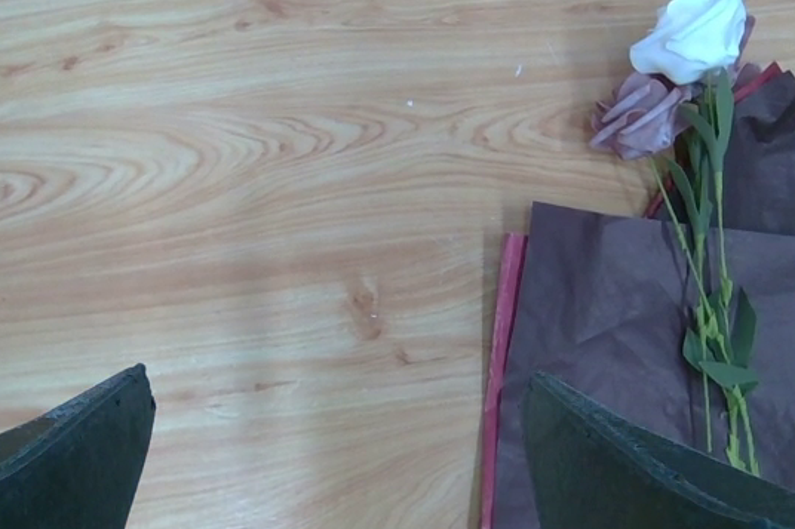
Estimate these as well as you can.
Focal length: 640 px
**For someone looking through this camera's viewfinder, is the cream rose at (690, 46) on their left or right?**
right

**Is the statement 'the cream rose at (690, 46) is to the right of the gripper, as the camera sees it' false or true?**
true

